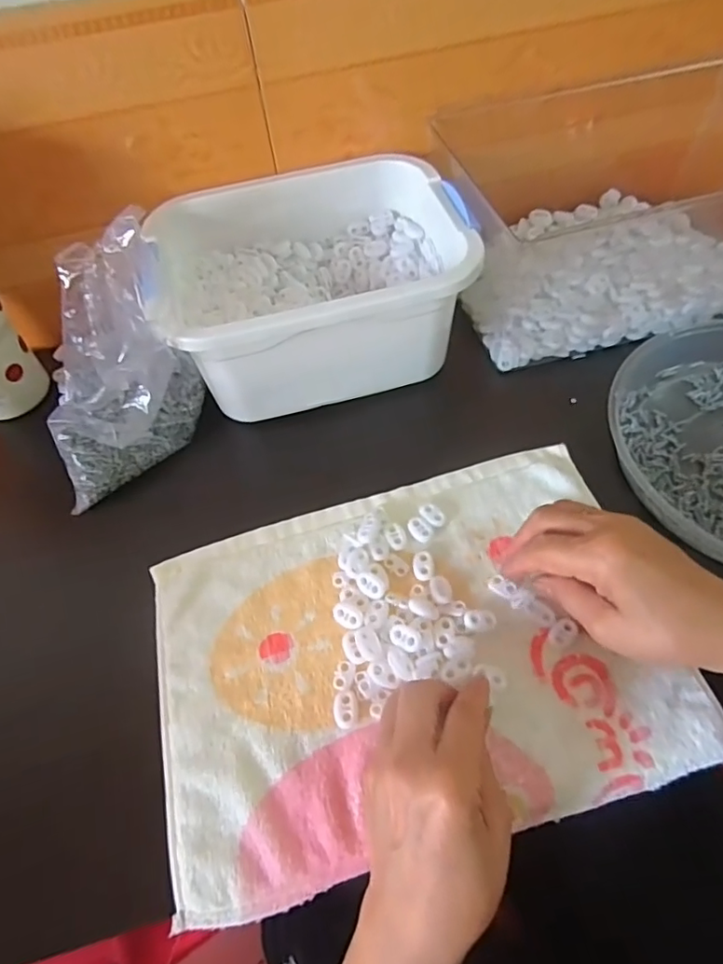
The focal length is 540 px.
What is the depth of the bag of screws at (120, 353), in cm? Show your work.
Opposite edges: (66, 247), (146, 472)
Physical size ≈ 18.4 cm
Apparent size = sqrt((146 - 66)^2 + (472 - 247)^2) = 239 px
Distance from the camera = focal length * physical size / apparent size = 540 * 18.4 / 239 = 41.6 cm
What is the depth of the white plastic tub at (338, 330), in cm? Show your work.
Opposite edges: (148, 314), (484, 244)
Physical size ≈ 29.8 cm
Apparent size = sqrt((484 - 148)^2 + (314 - 244)^2) = 343 px
Distance from the camera = focal length * physical size / apparent size = 540 * 29.8 / 343 = 46.9 cm
